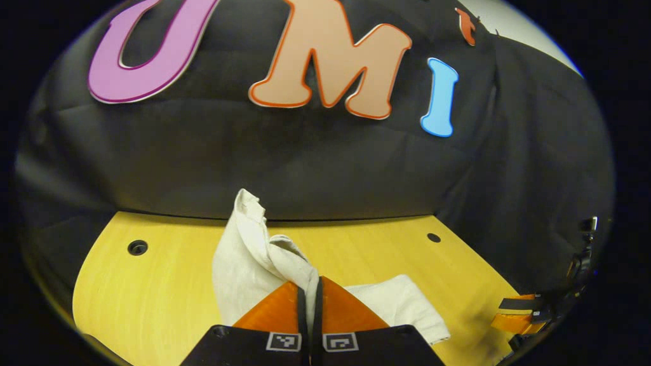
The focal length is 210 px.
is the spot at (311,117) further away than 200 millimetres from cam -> Yes
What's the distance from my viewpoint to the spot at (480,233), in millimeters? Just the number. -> 651
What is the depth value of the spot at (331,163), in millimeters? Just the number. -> 459
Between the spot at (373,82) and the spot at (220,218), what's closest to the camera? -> spot at (373,82)
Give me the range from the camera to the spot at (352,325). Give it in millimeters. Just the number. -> 73
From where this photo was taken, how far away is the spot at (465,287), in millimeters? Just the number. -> 402
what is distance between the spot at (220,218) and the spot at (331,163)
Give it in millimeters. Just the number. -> 322
